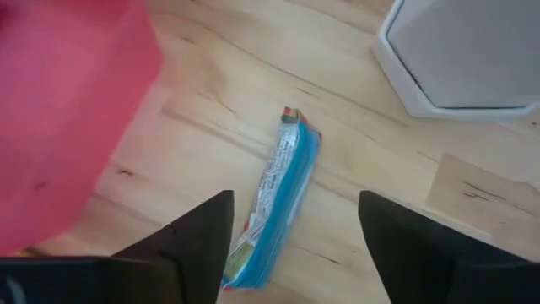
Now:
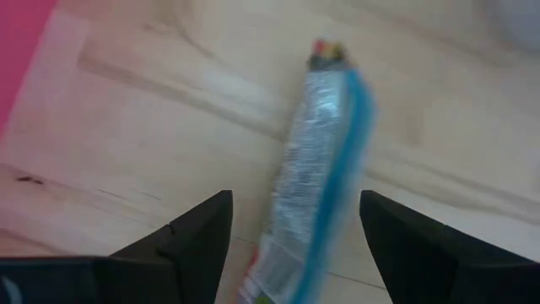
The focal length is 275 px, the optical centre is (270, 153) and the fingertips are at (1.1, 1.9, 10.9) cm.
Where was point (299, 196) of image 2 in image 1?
[271, 188]
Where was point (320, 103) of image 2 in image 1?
[286, 139]
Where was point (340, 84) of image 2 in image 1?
[296, 130]
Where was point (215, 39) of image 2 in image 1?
[235, 102]
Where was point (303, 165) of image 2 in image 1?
[273, 171]
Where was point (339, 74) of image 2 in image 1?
[296, 125]
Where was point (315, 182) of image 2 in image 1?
[279, 181]
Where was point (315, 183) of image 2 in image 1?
[279, 182]
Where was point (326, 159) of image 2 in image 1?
[285, 168]
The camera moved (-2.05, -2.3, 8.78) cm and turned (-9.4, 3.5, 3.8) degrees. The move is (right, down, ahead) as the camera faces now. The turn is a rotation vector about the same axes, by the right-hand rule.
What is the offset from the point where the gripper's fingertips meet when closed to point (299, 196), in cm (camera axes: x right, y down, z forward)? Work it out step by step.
Match in image 1: (271, 188)
Lens distortion: small
Corrected for the turn = (271, 188) rotated by (9.4, -3.5, -3.8) degrees = (255, 143)
Parallax in y = 143 - 196 = -53 px
Pixels from centre = 143 - 153 = -10 px
Depth = (focal length * move down - pixels from centre * move ahead) / parallax = (275 * (-2.3) - (-10) * 8.78) / (-53) = (-632.5 - (-87.8)) / (-53) = -544.7 / (-53) = 10.3 cm
Right of the camera = (x - centre x) * depth / focal length = (299 - 270) * 10.3 / 275 = 1.1 cm
Down from the camera = (y - centre y) * depth / focal length = (196 - 153) * 10.3 / 275 = 1.6 cm
From the fingertips = (right, down, depth) - fingertips = (1.1, 1.6, 10.3) - (1.1, 1.9, 10.9) = (0.0, -0.3, -0.6) cm
Would the fingertips close on that exact spot? yes
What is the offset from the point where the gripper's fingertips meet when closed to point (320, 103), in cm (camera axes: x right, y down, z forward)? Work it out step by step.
Match in image 1: (286, 139)
Lens distortion: small
Corrected for the turn = (286, 139) rotated by (9.4, -3.5, -3.8) degrees = (267, 93)
Parallax in x = 267 - 320 = -53 px
Pixels from centre = 267 - 270 = -3 px
Depth = (focal length * move right - pixels from centre * move ahead) / parallax = (275 * (-2.05) - (-3) * 8.78) / (-53) = (-563.75 - (-26.34)) / (-53) = -537.41 / (-53) = 10.1 cm
Right of the camera = (x - centre x) * depth / focal length = (320 - 270) * 10.1 / 275 = 1.8 cm
Down from the camera = (y - centre y) * depth / focal length = (103 - 153) * 10.1 / 275 = -1.8 cm
From the fingertips = (right, down, depth) - fingertips = (1.8, -1.8, 10.1) - (1.1, 1.9, 10.9) = (0.7, -3.7, -0.8) cm
Would the fingertips close on that exact spot? no
